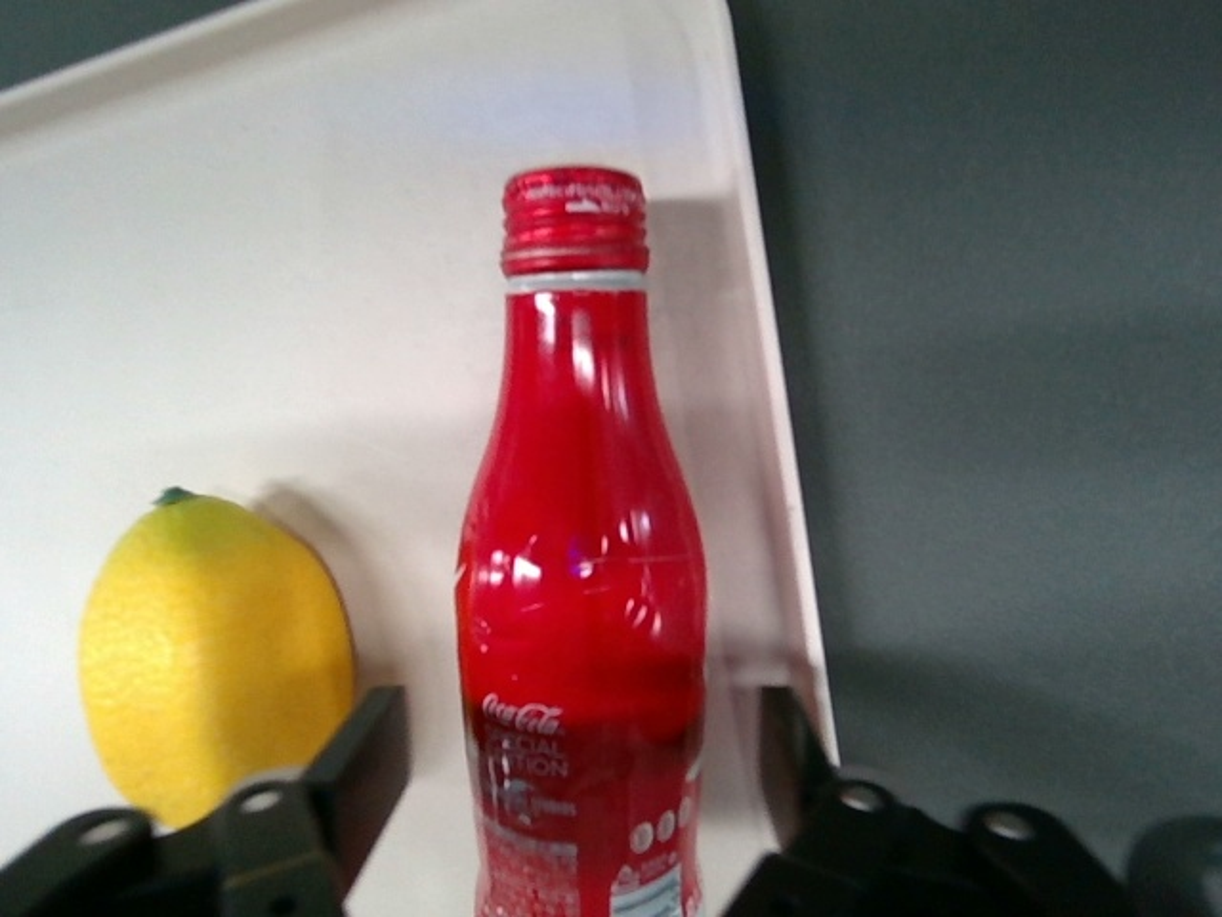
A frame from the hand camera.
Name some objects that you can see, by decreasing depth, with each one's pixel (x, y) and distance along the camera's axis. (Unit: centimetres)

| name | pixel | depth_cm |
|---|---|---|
| white tray | [249, 253] | 19.5 |
| yellow lemon | [214, 652] | 15.3 |
| red Coca-Cola bottle | [581, 591] | 13.0 |

